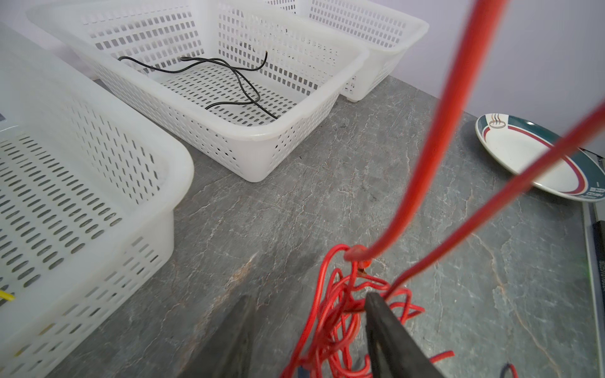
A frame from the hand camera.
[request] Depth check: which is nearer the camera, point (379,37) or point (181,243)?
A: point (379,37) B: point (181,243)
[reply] B
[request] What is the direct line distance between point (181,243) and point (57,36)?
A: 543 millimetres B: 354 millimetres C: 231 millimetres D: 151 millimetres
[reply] C
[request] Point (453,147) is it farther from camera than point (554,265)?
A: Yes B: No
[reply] A
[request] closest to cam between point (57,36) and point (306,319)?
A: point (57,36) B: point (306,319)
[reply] B
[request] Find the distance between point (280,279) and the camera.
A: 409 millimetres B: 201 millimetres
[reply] B
